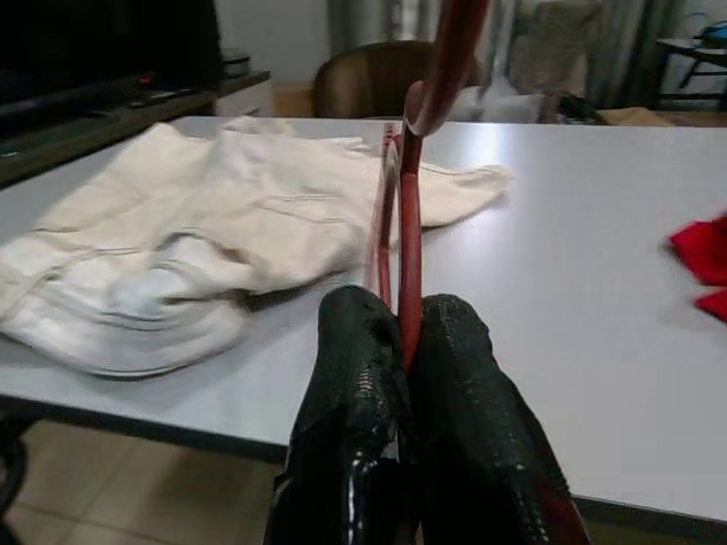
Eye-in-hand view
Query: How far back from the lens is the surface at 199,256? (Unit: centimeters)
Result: 28.6 cm
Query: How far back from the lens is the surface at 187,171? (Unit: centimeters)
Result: 57.8 cm
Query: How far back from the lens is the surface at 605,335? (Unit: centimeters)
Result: 29.6 cm
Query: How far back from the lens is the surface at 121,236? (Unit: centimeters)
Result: 40.3 cm
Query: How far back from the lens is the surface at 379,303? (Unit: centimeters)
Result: 8.5 cm
